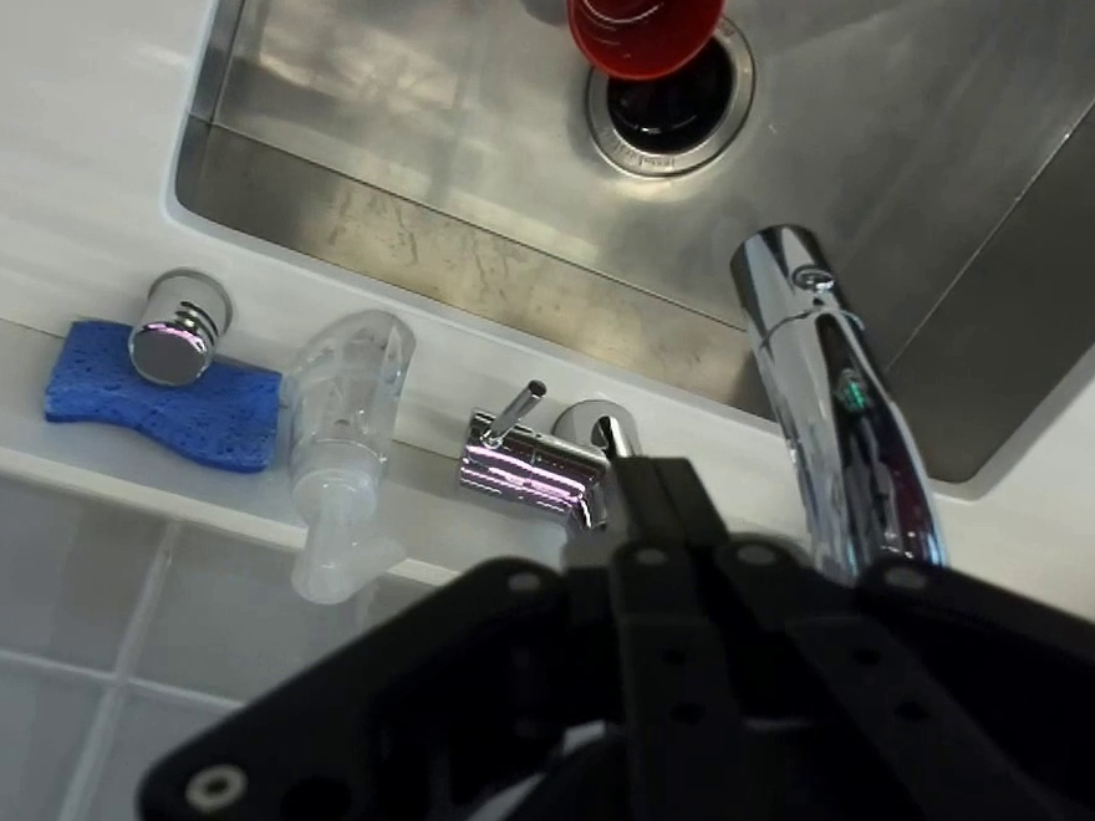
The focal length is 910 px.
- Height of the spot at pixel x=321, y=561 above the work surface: 181mm.
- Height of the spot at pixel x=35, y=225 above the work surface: 0mm.
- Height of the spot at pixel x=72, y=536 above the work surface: 135mm.
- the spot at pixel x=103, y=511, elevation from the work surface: 114mm.
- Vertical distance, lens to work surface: 468mm.
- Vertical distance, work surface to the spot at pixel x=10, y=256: 0mm.
